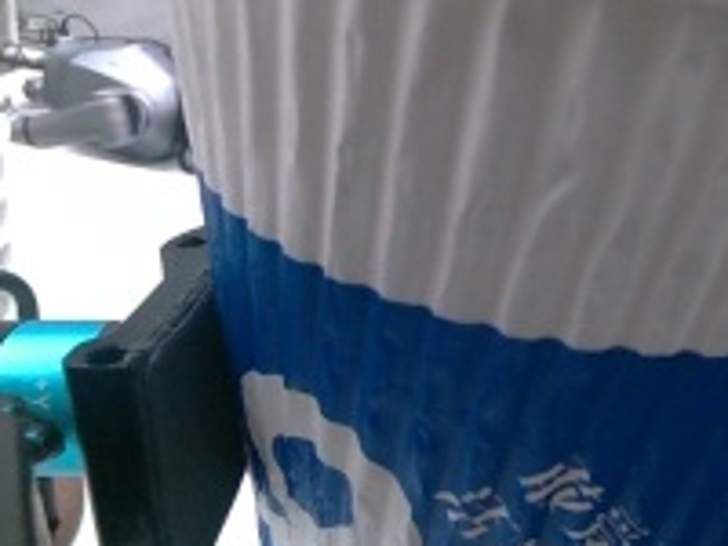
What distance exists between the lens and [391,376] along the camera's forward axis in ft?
0.213

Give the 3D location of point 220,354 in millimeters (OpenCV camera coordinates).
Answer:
(-14, 8, 84)

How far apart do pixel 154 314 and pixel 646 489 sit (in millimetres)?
49

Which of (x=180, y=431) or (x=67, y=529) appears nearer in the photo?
(x=180, y=431)

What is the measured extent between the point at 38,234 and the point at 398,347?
51.0cm

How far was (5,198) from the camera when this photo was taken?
0.844 ft

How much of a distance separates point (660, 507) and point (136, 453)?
0.047 m

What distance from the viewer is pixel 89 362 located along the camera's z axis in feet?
0.247

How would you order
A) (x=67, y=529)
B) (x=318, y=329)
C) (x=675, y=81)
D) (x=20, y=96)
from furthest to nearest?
(x=20, y=96) → (x=67, y=529) → (x=318, y=329) → (x=675, y=81)

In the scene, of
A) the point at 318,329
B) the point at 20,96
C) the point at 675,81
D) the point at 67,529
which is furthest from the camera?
the point at 20,96

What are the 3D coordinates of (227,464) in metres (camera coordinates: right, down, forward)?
(-0.014, 0.020, 0.086)

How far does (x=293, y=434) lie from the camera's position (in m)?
0.078

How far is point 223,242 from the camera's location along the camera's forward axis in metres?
0.074

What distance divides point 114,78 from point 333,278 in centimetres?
206.5

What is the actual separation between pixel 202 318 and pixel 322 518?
0.076ft

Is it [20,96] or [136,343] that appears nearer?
[136,343]

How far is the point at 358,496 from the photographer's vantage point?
0.075m

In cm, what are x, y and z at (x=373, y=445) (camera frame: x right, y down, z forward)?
(0.1, 1.5, 7.0)

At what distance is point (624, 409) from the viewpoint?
60 mm

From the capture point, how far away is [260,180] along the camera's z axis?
6.3cm

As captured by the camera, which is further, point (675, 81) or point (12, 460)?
point (12, 460)

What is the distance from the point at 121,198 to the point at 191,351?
534 mm

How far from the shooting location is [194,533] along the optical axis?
0.082 m
